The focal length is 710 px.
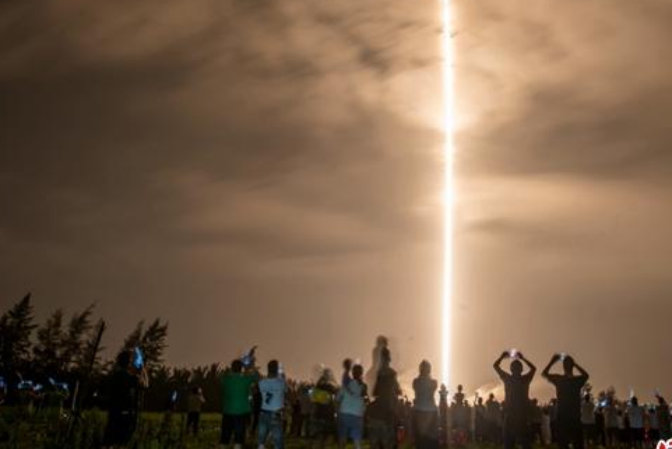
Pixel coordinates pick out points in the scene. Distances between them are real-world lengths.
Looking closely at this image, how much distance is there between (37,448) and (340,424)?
1009cm

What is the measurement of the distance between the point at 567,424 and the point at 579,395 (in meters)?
0.57

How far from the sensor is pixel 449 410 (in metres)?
29.1

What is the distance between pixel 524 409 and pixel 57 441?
11.5 meters

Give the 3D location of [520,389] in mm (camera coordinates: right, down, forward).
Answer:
(3342, 2987, 12928)

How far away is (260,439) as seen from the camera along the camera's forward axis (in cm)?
1363

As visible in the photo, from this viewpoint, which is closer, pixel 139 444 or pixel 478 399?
pixel 139 444

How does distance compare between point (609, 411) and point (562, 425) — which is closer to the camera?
point (562, 425)

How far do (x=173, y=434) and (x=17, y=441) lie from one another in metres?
5.21

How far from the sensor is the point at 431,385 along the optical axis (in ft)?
43.8

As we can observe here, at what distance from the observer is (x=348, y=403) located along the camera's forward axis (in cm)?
1335

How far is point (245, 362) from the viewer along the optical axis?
47.8 ft

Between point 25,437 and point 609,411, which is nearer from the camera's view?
point 25,437

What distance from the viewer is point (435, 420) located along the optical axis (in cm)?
1324

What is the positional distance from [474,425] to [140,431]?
55.6ft

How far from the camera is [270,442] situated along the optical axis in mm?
23561

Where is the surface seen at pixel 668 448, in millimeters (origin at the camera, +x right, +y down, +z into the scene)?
(5093, 3423, 10936)

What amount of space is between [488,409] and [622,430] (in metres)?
4.97

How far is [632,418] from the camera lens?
82.1 ft

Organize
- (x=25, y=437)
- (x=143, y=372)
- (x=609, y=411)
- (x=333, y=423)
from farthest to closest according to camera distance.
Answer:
(x=609, y=411)
(x=25, y=437)
(x=333, y=423)
(x=143, y=372)

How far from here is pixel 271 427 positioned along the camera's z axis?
1359cm

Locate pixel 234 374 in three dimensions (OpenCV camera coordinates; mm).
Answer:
(-1925, 2829, 13569)

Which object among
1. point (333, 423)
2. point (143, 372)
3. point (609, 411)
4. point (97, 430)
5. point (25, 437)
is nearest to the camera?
point (143, 372)
